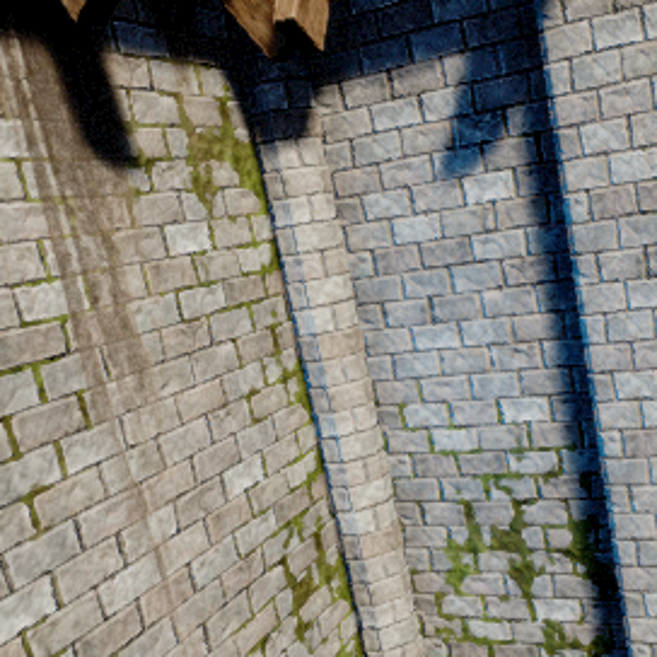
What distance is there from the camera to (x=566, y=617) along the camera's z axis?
5228mm

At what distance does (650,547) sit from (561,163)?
2476 mm

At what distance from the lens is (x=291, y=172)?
534 cm

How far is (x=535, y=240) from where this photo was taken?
4.80 meters

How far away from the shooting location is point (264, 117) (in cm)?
533

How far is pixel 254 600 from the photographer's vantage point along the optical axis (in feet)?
16.5

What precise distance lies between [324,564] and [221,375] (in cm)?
168

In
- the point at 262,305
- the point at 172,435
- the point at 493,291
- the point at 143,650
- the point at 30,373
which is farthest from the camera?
the point at 262,305

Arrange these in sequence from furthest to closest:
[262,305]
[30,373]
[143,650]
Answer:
[262,305], [143,650], [30,373]

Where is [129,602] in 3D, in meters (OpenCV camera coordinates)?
(-0.97, 1.41, 4.25)

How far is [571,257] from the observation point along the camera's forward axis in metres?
4.52

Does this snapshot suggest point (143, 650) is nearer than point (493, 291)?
Yes

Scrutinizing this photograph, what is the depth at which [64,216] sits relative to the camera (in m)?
4.19

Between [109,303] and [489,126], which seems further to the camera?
[489,126]

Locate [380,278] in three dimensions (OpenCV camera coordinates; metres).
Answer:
(0.40, -0.34, 5.45)

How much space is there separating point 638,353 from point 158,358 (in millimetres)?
2764

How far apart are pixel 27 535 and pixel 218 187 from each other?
2332 millimetres

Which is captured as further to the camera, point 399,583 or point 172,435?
point 399,583

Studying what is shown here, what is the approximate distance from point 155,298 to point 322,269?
124cm

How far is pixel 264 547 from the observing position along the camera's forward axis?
5.14 m

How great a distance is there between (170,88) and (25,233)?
1394 mm

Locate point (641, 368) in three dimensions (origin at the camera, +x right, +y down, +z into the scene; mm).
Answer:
(1890, 242, 4385)

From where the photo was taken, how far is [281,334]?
18.1ft
